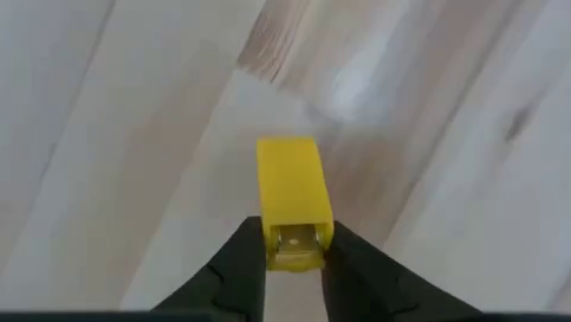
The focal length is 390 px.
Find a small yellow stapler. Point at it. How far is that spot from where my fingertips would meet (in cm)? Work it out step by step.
Where the fingertips would meet: at (295, 234), depth ≈ 10.9 cm
Small yellow stapler: at (291, 200), depth ≈ 9.9 cm
Ahead = object depth − fingertip depth = 9.9 − 10.9 = -1.0 cm
Right of the fingertips ≈ -0.2 cm
Down from the fingertips ≈ -1.0 cm
Straight-line distance = √(ahead² + right² + down²) = √((-1.0)² + (-0.2)² + (-1.0)²) = 1.4 cm
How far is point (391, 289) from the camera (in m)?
0.066
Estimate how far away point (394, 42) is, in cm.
13.4
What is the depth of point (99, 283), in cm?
14.4
